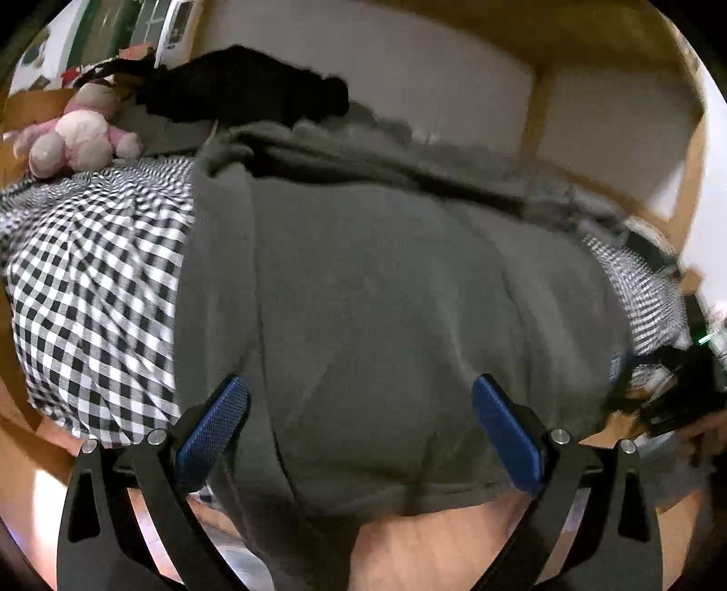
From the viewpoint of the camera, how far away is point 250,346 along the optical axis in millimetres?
124

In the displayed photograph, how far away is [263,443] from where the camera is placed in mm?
103

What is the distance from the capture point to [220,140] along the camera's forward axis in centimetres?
17.6

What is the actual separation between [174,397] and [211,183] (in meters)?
0.139

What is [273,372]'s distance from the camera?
0.123m

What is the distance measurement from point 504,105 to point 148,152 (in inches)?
67.46

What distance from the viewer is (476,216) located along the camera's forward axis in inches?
9.55

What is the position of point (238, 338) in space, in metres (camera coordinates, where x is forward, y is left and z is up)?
(0.124, 0.058, -0.018)

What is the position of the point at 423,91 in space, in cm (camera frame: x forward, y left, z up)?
(107.1, -31.9, 104.6)

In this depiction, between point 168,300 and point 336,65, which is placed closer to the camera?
point 168,300

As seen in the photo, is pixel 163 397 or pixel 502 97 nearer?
pixel 163 397

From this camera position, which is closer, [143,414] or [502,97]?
[143,414]

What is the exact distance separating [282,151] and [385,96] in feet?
4.016

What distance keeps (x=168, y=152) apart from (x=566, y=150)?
1772 mm

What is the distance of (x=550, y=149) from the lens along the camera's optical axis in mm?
1167

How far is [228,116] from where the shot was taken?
39.6 cm

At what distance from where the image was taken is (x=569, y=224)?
0.345 metres
